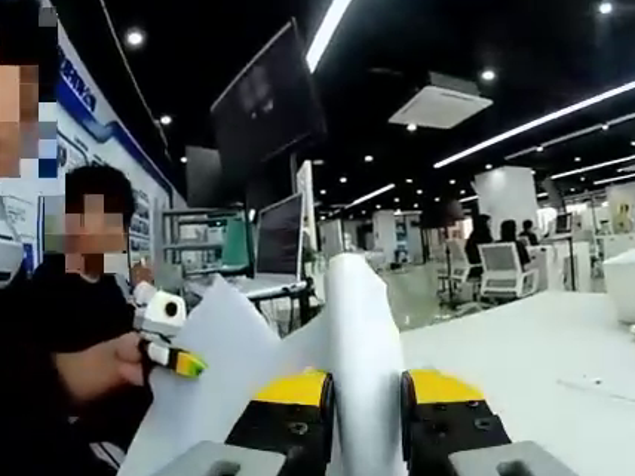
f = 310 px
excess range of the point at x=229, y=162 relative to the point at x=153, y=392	751 mm
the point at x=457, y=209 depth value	4618 mm
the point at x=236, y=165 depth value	1078 mm
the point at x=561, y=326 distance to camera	511 mm
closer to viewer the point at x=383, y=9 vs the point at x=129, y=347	The point at x=129, y=347
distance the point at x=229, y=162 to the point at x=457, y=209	4338 mm
